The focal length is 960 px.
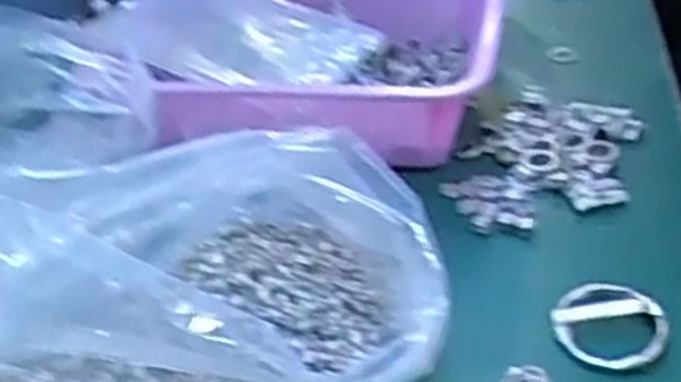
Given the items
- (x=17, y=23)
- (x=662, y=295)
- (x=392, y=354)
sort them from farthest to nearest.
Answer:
(x=17, y=23) > (x=662, y=295) > (x=392, y=354)

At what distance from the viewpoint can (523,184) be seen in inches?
25.82

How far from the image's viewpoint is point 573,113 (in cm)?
70.9

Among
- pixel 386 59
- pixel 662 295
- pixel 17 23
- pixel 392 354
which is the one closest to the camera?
pixel 392 354

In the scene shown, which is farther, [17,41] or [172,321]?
[17,41]

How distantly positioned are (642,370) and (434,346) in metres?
0.12

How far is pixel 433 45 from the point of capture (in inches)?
31.24

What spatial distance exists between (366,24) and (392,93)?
0.18 metres

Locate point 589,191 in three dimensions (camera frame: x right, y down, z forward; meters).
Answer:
(0.165, 0.001, 0.636)

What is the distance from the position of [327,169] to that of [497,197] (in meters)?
0.17

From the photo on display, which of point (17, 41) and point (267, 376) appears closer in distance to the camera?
point (267, 376)

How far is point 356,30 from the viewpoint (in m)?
0.78

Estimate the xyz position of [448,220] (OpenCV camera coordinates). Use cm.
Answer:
(7.2, 2.0, 63.7)

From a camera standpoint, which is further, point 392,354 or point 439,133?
point 439,133

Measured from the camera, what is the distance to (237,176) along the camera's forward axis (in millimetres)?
530

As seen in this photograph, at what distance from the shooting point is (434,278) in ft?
1.69

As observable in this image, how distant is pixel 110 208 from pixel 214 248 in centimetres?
7.3

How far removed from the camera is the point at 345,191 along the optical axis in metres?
0.51

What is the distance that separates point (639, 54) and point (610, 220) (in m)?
0.20

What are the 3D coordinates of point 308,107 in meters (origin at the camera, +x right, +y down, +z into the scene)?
(-0.022, -0.057, 0.652)

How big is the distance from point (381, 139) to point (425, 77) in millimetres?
110

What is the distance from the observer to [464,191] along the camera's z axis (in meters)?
0.66

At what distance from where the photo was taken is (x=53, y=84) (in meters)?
0.66
